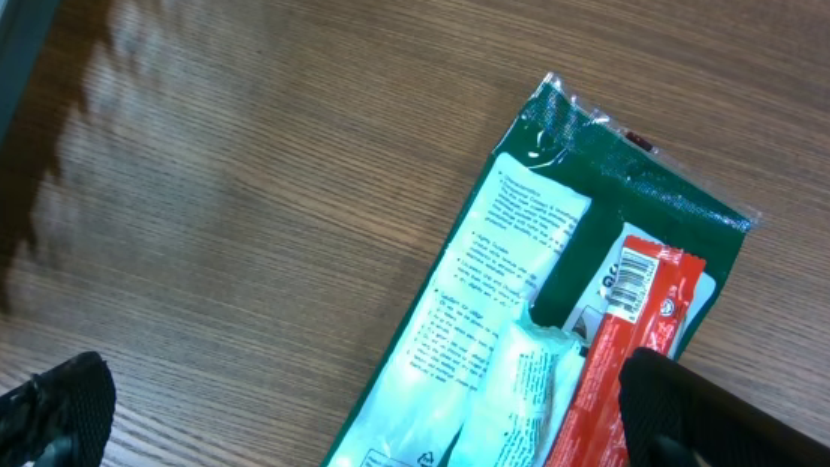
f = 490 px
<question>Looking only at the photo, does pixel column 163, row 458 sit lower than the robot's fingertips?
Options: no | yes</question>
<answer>yes</answer>
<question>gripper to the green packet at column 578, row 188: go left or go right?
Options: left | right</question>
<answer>right</answer>
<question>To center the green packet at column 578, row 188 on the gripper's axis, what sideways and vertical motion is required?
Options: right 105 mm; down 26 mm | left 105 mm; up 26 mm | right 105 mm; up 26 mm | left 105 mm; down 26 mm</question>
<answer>right 105 mm; down 26 mm</answer>
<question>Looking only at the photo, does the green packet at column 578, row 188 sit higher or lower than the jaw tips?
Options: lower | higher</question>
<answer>higher</answer>
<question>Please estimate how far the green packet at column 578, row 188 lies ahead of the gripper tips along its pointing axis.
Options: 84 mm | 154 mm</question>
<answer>154 mm</answer>
